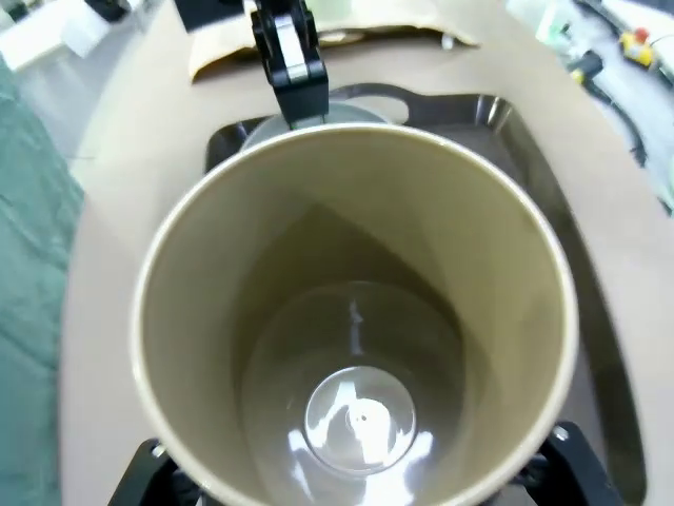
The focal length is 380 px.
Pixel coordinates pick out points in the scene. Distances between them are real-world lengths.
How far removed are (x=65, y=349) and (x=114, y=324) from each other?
5.8 centimetres

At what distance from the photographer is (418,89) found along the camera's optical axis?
374mm

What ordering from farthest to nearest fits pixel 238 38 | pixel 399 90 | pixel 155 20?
1. pixel 155 20
2. pixel 238 38
3. pixel 399 90

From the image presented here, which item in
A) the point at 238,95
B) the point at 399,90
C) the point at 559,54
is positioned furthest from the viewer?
the point at 559,54

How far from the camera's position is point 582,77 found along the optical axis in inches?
21.86

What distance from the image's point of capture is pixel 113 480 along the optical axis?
0.700 ft

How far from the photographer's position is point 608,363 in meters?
0.212

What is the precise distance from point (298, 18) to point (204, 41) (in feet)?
1.261

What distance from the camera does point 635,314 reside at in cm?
24.2

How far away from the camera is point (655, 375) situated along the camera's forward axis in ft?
0.709

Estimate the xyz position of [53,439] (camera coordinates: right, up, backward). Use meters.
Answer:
(-0.231, -0.146, -0.224)

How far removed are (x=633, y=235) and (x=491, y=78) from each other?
9.24 inches

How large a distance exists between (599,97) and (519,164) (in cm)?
49.8

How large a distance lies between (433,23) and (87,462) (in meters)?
0.568

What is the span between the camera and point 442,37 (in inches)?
16.87

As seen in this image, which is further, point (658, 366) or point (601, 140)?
point (601, 140)

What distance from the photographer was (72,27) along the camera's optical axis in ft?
0.434

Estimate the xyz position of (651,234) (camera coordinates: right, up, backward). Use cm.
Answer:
(29.8, 2.4, -27.4)

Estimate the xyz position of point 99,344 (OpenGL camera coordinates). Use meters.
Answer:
(-0.193, -0.069, -0.264)

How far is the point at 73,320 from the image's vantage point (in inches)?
10.83

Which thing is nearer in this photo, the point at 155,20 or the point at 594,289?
the point at 594,289

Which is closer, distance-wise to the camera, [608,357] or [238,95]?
[608,357]

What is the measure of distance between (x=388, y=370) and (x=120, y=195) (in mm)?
313
